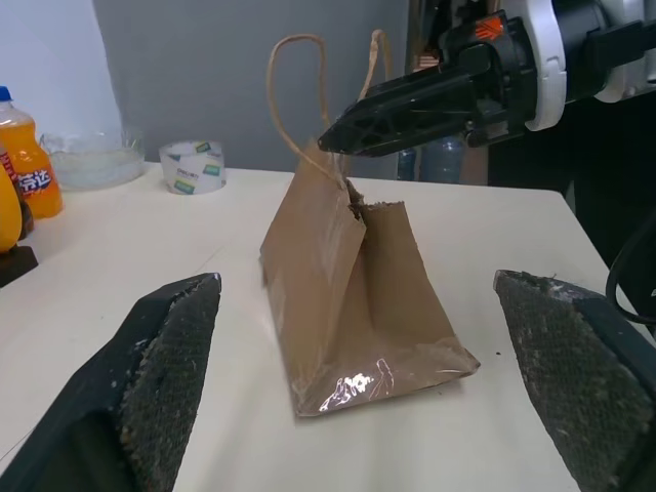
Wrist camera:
- Given pixel x=50, y=144 and pixel x=580, y=36, return the one farther from the camera.
- pixel x=50, y=144
- Can you tell how far pixel x=367, y=441 is from the camera?
- 22.6 centimetres
- Figure out whether pixel x=239, y=468 or pixel x=40, y=228 is nearer the camera.
- pixel x=239, y=468
- Of the two, pixel x=213, y=277 and pixel x=324, y=206, which is closest to the camera?
- pixel x=213, y=277
- how far is it pixel x=580, y=36 to pixel x=213, y=277
- 19.0 centimetres
- Pixel x=50, y=144 and pixel x=239, y=468: distance?
- 65.8 centimetres
